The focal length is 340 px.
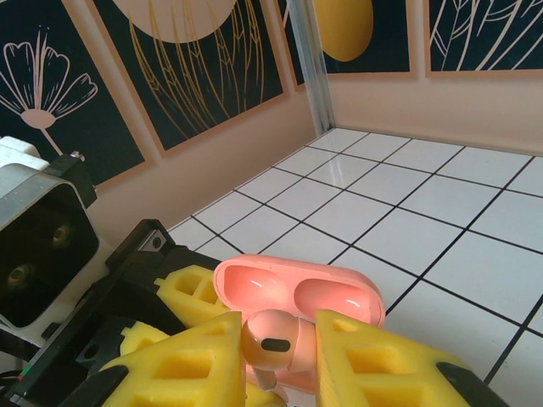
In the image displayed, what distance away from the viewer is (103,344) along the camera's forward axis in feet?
0.421

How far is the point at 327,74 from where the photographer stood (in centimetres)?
78.9

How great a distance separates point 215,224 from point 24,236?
0.487 metres

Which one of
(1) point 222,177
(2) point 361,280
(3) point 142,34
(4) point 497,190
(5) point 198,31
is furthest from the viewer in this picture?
(1) point 222,177

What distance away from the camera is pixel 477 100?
560mm

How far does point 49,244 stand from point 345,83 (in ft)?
2.475

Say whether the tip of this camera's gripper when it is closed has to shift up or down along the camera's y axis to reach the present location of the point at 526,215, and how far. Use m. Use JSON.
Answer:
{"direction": "up", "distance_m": 0.024}

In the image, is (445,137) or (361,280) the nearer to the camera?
(361,280)

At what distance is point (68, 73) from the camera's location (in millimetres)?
526

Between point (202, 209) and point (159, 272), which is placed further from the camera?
point (202, 209)

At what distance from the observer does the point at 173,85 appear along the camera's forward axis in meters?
0.627

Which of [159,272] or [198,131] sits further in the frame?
[198,131]

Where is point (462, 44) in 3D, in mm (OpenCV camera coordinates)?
(308, -262, 534)

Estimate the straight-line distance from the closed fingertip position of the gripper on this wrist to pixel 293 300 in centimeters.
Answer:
2.0

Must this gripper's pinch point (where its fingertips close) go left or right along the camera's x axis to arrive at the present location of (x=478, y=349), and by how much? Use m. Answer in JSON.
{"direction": "right", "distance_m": 0.180}

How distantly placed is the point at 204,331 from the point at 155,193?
62.0 cm

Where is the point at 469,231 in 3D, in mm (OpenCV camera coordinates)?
(243, 30, 407)

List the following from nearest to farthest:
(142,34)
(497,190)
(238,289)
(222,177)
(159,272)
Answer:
(238,289), (159,272), (497,190), (142,34), (222,177)

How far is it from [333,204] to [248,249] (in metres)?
0.155

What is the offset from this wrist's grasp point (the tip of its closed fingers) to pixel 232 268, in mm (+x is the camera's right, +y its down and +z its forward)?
(-16, -13, 26)

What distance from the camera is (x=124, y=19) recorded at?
1.807ft

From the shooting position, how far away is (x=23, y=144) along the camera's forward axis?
134 millimetres

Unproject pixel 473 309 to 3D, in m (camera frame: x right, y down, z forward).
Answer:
(0.197, 0.100, 0.322)

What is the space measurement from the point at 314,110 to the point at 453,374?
2.706ft

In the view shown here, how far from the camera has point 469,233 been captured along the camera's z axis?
1.326 feet

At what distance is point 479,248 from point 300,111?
548mm

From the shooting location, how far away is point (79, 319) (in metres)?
0.137
